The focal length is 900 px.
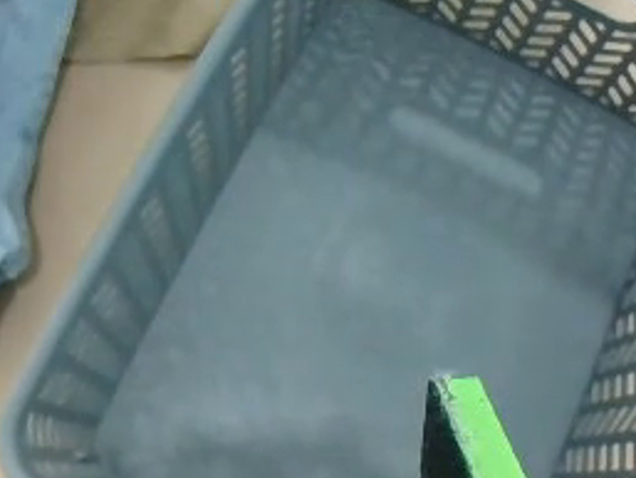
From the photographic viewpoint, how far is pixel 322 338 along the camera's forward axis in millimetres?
413

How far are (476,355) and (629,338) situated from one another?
0.070 metres

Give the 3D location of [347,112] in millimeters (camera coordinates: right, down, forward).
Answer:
(14, -62, 438)

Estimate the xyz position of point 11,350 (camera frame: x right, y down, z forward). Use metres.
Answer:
(-0.146, 0.054, 0.410)

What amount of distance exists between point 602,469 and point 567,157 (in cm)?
16.0

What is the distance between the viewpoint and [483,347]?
1.324 feet

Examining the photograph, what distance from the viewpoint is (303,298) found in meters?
0.418

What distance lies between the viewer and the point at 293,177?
0.433 m

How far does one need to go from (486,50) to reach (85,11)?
0.203 meters

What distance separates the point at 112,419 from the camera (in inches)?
15.61

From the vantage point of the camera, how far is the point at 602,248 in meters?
0.415

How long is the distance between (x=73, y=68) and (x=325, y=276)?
16.3cm

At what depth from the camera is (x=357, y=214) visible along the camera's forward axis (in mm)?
428

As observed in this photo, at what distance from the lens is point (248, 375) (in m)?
0.407

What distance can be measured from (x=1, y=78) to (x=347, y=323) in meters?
0.198

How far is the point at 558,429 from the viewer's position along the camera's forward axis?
1.281ft

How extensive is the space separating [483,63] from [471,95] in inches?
0.74

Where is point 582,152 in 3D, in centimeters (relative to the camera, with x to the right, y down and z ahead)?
(13.0, -4.2, 42.8)
